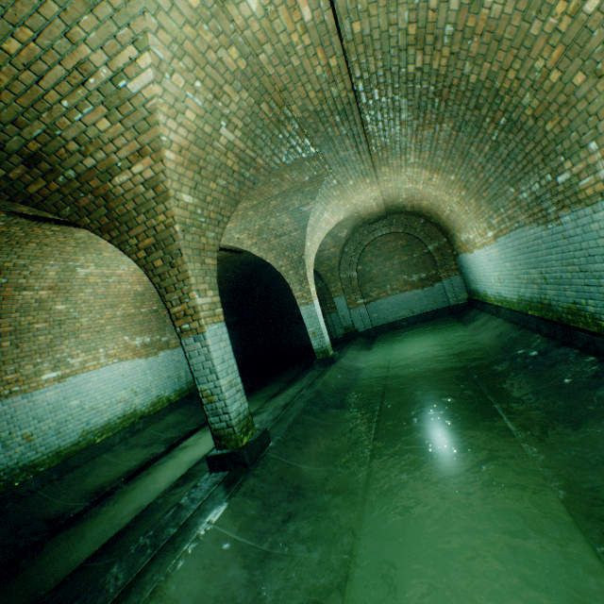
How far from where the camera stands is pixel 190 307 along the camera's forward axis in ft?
13.1

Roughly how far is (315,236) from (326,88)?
199 inches

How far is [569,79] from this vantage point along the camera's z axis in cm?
271

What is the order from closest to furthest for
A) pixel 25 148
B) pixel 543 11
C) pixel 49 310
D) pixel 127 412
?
pixel 543 11
pixel 25 148
pixel 49 310
pixel 127 412

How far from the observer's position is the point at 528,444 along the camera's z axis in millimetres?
3105

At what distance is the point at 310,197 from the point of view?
7.18 metres

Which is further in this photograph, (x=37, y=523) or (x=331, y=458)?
(x=37, y=523)

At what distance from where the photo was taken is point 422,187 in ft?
26.7

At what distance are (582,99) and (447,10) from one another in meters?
1.48

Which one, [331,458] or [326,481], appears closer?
[326,481]

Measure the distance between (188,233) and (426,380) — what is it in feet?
17.5

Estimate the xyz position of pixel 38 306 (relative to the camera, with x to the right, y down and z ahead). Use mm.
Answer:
(-5551, 89, 6355)

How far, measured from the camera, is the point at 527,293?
581cm

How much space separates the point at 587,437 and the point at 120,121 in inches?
215

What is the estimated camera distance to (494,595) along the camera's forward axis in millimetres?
1964

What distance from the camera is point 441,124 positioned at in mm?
4781

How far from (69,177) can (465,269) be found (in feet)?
35.8

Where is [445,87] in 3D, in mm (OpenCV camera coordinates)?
(1859, -2773, 3900)

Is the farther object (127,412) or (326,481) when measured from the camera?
(127,412)

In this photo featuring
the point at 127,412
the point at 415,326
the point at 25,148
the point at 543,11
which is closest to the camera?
the point at 543,11

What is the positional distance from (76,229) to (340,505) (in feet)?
19.5

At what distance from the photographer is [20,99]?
2.71m

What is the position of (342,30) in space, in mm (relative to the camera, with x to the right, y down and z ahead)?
(424, -2871, 3195)
